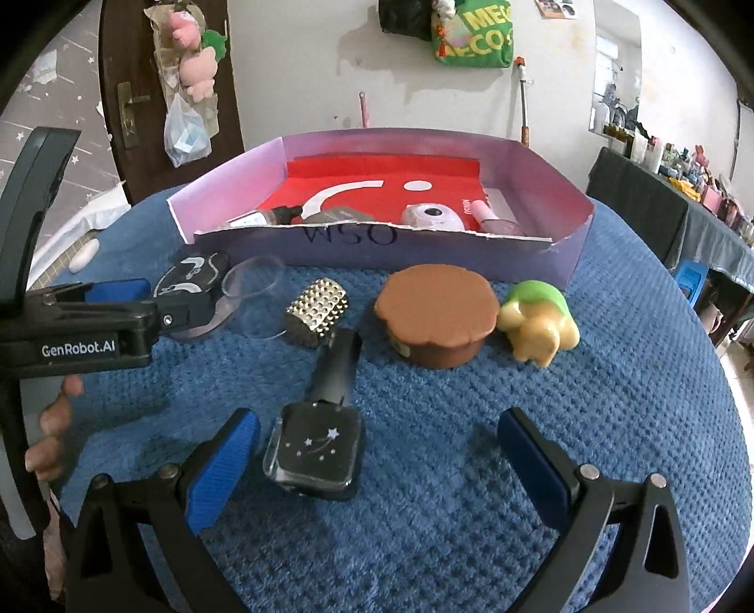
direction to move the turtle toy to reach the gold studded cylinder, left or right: left
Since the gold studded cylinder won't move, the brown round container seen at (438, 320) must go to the left in the image to meet it.
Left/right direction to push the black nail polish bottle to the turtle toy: right.
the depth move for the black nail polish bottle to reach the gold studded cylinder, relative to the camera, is farther
